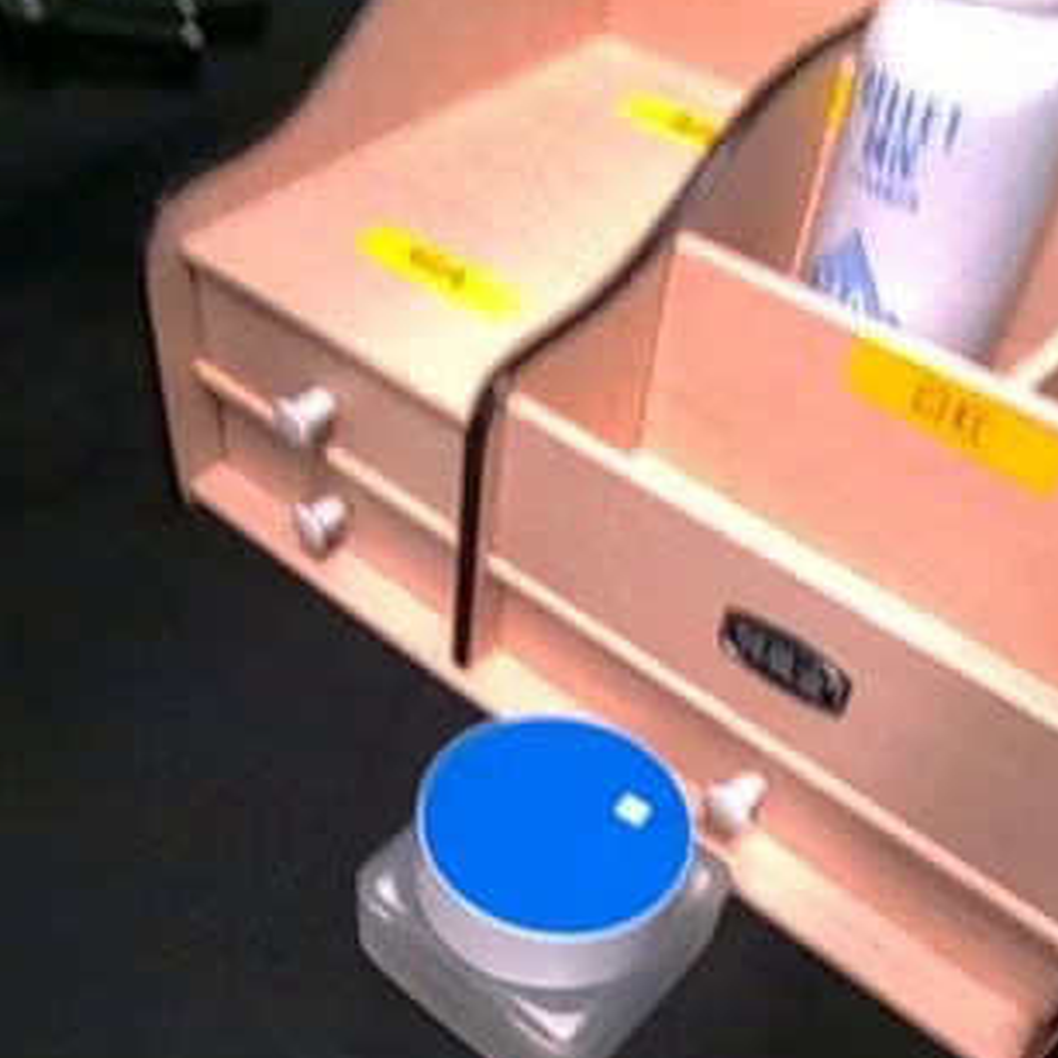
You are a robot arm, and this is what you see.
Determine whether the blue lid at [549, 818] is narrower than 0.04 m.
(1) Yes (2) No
(2) No
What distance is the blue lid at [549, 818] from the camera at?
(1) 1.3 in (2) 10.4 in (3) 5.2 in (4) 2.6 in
(2) 10.4 in
